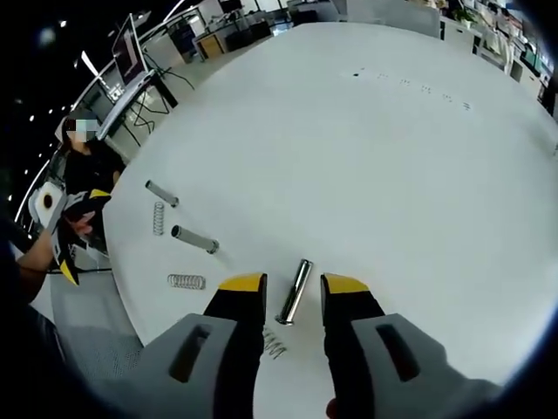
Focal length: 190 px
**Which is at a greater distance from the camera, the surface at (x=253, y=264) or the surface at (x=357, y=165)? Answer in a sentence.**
The surface at (x=357, y=165) is the farther one.

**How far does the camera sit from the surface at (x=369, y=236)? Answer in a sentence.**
It's roughly 6.1 inches from the lens.

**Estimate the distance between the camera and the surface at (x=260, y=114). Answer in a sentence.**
Its depth is about 11.8 inches.

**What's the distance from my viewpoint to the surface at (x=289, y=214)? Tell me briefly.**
7.4 inches.

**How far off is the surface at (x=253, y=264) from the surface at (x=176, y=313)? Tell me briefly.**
~4.7 inches

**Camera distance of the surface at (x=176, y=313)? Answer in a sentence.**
That's 6.2 inches.

